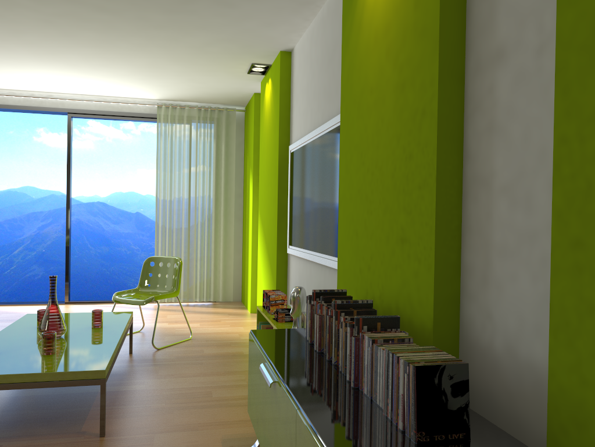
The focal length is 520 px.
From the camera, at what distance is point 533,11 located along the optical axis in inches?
57.3

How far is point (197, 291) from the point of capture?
6803 mm

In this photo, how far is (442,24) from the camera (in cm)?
178

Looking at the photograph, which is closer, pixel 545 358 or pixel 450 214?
pixel 545 358

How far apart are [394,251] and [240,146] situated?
17.0 feet

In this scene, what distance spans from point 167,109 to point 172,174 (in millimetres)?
853

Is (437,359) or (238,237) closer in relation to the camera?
(437,359)

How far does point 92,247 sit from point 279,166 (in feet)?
30.2

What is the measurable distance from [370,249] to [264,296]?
2.16m

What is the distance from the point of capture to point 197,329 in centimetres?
526

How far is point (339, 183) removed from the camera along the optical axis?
9.33 feet

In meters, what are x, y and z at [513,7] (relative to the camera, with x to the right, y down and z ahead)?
(0.65, -0.65, 1.54)

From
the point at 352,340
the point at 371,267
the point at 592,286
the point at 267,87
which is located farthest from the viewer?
the point at 267,87

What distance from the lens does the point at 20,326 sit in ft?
12.0

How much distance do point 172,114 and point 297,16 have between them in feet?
10.9

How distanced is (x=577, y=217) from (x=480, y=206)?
1.81ft

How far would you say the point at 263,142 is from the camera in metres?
5.43

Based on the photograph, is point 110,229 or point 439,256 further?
point 110,229

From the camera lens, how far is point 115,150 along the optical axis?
12.5 metres

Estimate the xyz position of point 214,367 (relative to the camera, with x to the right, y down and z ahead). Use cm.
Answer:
(-63, 109, 392)

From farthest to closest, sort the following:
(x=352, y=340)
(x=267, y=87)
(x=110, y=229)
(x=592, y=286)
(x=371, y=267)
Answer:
(x=110, y=229), (x=267, y=87), (x=371, y=267), (x=352, y=340), (x=592, y=286)

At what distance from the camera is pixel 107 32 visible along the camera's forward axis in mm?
4226

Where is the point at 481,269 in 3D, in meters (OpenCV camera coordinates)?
(0.60, 0.15, 1.68)
